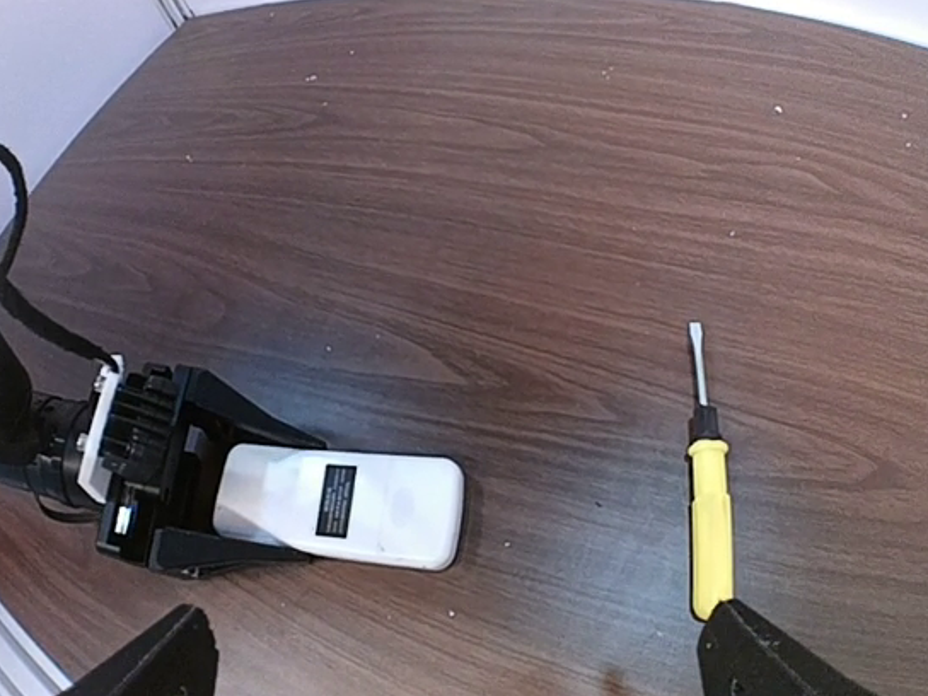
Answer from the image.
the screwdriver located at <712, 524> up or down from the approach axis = down
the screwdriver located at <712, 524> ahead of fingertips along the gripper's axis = 4.5 inches
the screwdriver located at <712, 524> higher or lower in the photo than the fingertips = higher
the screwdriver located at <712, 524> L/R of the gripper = right
